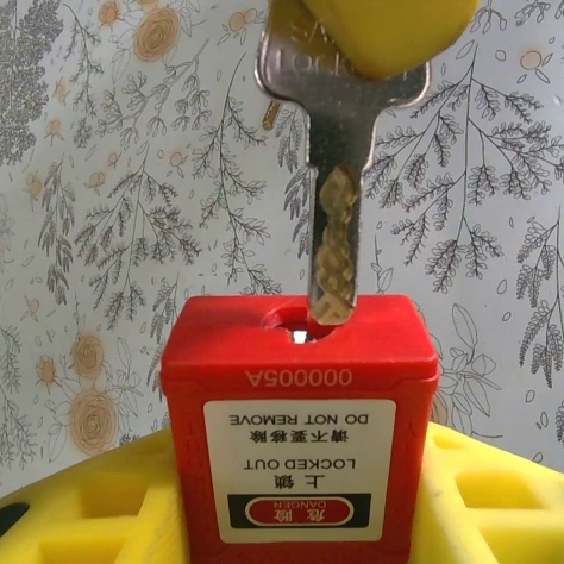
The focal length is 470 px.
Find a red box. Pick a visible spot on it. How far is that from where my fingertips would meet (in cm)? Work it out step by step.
Where the fingertips would meet: pixel (303, 448), depth ≈ 9.4 cm
Red box: pixel (299, 438), depth ≈ 6.6 cm
Forward = object depth - fingertip depth = 6.6 - 9.4 = -2.8 cm
Right of the fingertips ≈ -0.1 cm
Down from the fingertips ≈ -1.2 cm
Total distance = √(forward² + right² + down²) = √((-2.8)² + (-0.1)² + (-1.2)²) = 3.0 cm
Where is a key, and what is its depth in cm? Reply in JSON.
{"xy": [302, 69], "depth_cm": 6.1}
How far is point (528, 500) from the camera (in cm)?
6.4
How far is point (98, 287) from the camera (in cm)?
30.3
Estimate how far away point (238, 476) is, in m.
0.071
